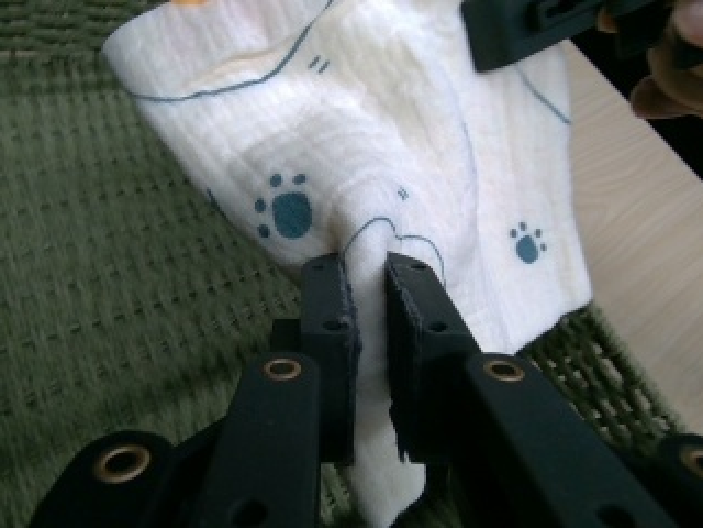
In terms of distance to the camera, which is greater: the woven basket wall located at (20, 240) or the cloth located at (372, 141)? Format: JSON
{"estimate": "woven basket wall"}

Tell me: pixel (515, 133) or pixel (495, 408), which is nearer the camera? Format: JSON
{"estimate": "pixel (495, 408)"}

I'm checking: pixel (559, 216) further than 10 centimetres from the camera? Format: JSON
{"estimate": true}

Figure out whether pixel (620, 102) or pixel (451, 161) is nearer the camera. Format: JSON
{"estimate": "pixel (451, 161)"}

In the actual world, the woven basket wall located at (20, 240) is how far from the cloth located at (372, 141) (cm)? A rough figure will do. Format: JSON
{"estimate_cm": 22}

